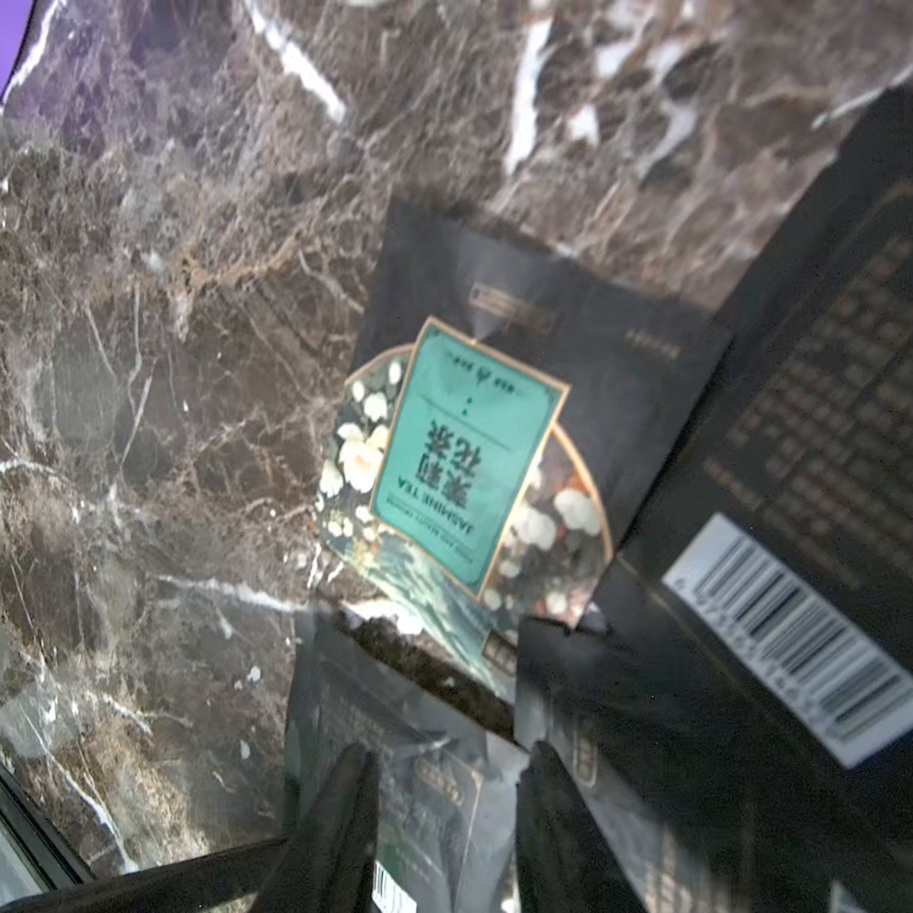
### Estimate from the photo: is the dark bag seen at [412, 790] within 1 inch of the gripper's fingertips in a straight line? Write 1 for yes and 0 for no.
0

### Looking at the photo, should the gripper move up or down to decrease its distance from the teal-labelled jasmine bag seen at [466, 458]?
up

